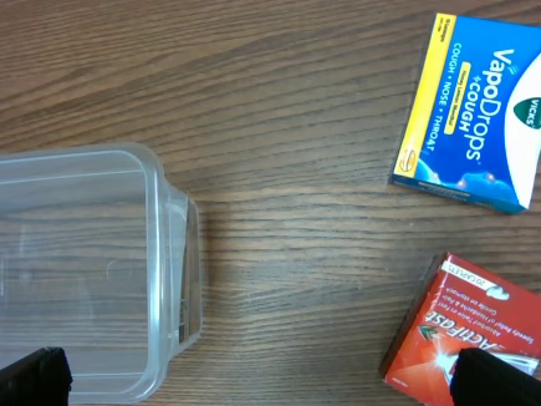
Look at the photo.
distance from fingertips to the red ActiFast box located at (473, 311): 8 inches
sideways move to the container located at (30, 248): 7 inches to the left
axial distance tip to the container located at (30, 248): 9 inches
